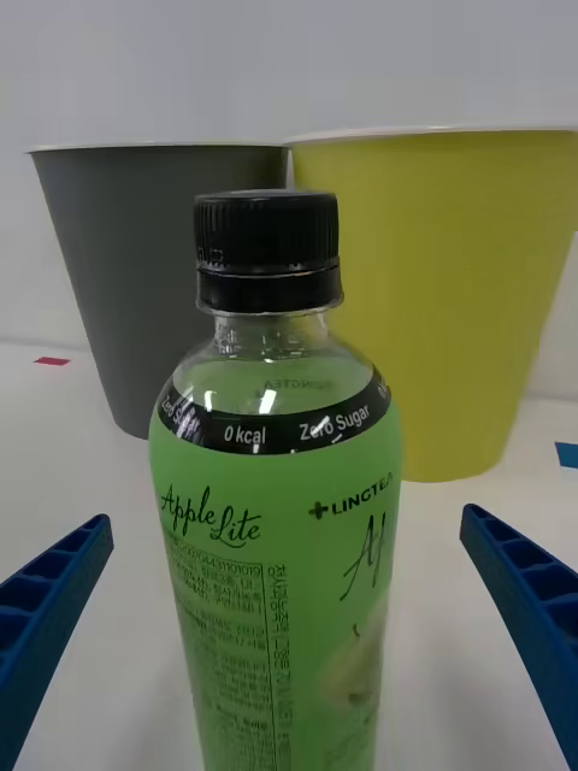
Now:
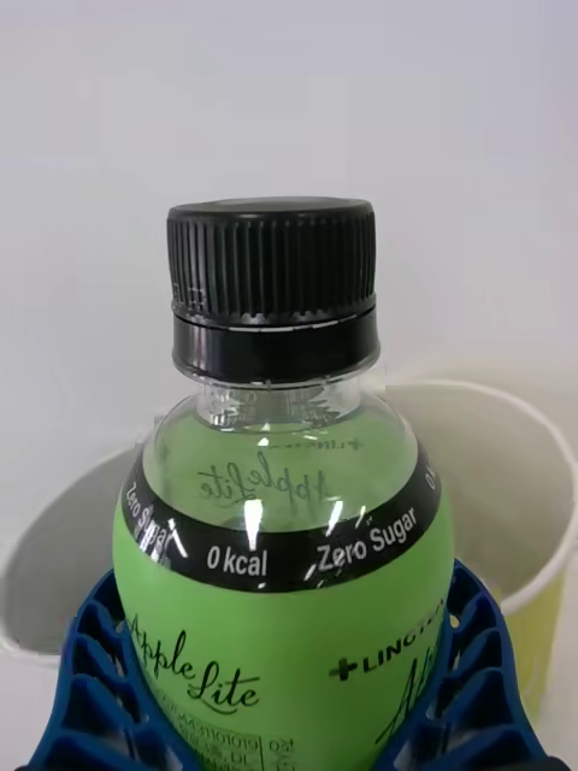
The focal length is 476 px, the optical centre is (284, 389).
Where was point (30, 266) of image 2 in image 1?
out of view
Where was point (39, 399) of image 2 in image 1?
[126, 81]
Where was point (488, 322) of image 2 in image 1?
[554, 96]
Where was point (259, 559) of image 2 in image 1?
moved
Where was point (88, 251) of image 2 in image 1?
out of view
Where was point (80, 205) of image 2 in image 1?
out of view
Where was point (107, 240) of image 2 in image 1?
out of view
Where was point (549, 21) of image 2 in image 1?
out of view
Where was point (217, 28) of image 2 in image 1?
out of view
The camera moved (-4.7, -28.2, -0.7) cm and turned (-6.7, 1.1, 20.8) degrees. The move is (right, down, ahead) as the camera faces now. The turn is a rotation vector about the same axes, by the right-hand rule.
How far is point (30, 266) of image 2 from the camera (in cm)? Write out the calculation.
In image 1: out of view, so can't triangulate
Depth: about 35.4 cm
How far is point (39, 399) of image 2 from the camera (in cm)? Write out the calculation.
In image 1: (126, 81)
Lens distortion: small
With the camera's turn undone = (126, 81) rotated by (6.7, -1.1, -20.8) degrees = (-16, 81)
Shift in y = 81 - 399 = -318 px
Pixels from centre = 81 - 389 = -308 px
Depth = (focal length * move down - pixels from centre * move ahead) / shift = (476 * (-28.2) - (-308) * (-0.7)) / (-318) = (-13423.2 - 215.6) / (-318) = -13638.8 / (-318) = 42.9 cm
